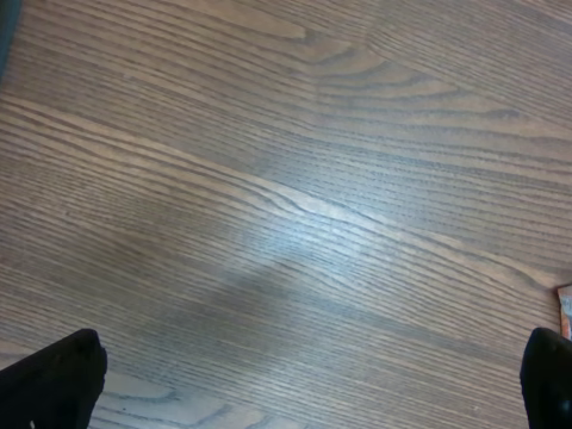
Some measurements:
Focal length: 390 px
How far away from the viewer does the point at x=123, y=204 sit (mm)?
277 mm.
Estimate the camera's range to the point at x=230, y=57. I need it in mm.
293 mm.
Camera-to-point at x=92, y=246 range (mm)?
273 mm.
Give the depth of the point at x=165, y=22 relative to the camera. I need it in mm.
290 mm.
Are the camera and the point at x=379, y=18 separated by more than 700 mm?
No.
